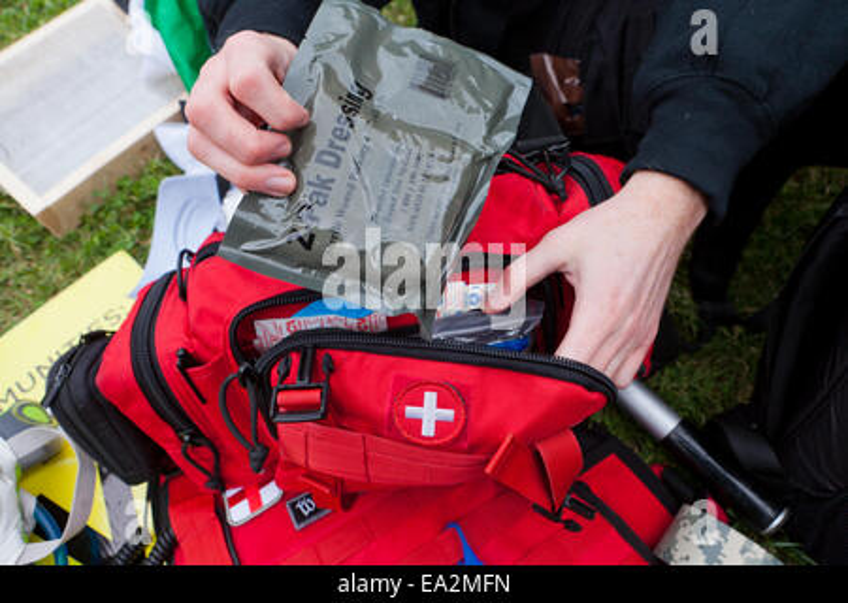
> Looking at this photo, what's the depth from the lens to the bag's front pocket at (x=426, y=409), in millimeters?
Its depth is about 461 mm.
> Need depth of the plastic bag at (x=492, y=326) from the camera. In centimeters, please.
Its depth is about 48.0 cm.
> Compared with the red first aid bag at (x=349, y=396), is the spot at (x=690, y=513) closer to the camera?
no
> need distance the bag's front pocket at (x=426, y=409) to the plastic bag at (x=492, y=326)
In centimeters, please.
My estimate is 6.9 cm.
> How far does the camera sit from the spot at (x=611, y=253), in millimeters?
It's about 436 mm away.
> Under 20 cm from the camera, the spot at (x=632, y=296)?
no
